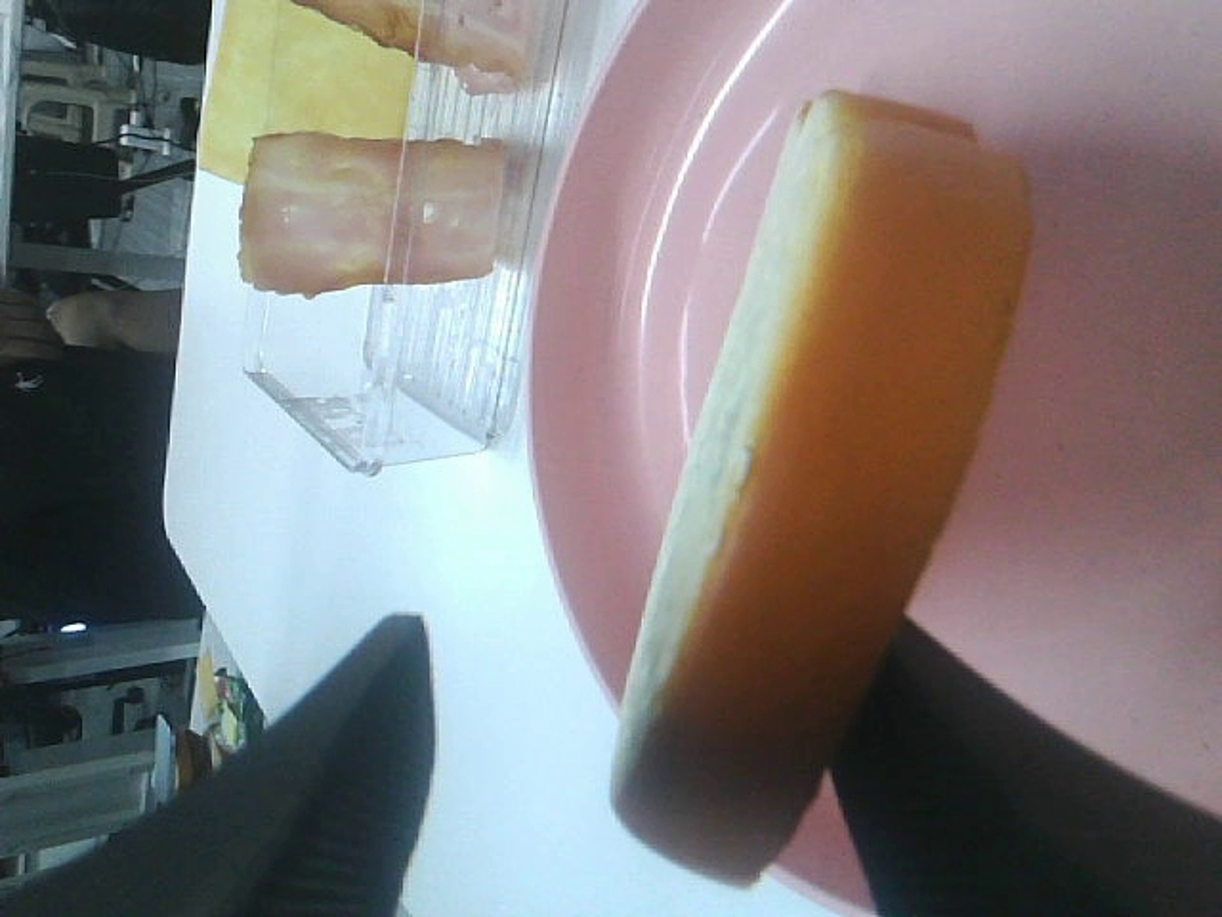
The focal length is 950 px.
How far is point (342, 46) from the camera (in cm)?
37.1
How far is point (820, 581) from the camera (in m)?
0.091
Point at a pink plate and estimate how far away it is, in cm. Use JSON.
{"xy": [1072, 583], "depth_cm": 17.0}
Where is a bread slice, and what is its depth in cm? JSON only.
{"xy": [850, 390], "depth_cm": 8.8}
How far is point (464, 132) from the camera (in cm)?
31.8
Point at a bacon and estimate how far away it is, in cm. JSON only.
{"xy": [325, 228], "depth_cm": 27.2}
